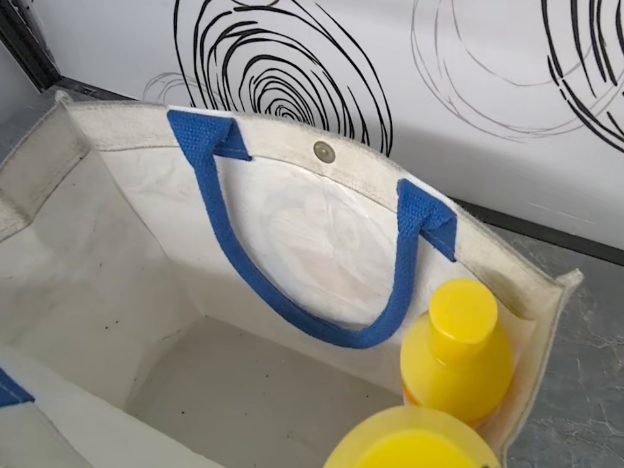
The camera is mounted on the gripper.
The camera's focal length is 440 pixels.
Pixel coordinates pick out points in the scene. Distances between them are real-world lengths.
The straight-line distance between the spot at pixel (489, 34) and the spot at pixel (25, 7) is 70 centimeters.
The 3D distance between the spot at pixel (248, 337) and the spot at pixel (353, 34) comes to 31 centimeters.
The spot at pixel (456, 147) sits 48 centimeters from the camera.
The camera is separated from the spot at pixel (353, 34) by 47 centimeters.
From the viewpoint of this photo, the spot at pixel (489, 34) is 38 centimeters away.
